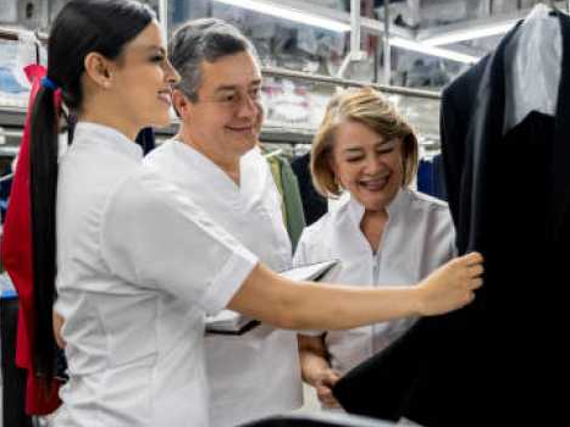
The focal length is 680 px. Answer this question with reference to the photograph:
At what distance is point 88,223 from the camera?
1140mm

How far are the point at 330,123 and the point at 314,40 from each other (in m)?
4.85

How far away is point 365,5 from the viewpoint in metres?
5.17

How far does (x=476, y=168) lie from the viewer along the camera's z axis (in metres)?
1.04

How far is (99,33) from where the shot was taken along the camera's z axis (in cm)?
121

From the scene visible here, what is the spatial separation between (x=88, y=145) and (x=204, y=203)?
30 cm

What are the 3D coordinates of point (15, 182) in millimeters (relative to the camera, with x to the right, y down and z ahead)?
(-530, -61, 1365)

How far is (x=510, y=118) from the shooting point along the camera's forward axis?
1.06 meters

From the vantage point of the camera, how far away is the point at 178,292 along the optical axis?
1.11m

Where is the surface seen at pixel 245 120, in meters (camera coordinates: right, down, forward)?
(-0.08, -0.20, 1.46)

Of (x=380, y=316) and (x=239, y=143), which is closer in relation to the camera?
(x=380, y=316)

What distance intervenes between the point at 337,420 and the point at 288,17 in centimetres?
437

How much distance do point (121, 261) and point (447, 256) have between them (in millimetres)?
727

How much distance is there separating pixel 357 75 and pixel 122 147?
3.03 metres

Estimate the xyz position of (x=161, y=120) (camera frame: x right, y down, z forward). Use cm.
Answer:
(-23, -18, 130)

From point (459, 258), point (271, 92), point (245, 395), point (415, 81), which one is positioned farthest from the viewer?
point (415, 81)

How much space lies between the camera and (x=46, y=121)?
51.7 inches

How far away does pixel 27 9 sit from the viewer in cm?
513

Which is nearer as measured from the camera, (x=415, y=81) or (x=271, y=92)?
(x=271, y=92)

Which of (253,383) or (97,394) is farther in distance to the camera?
(253,383)

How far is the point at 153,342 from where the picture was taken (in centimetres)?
117

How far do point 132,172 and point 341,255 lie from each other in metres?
0.62

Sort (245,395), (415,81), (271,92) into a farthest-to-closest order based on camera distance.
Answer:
(415,81), (271,92), (245,395)
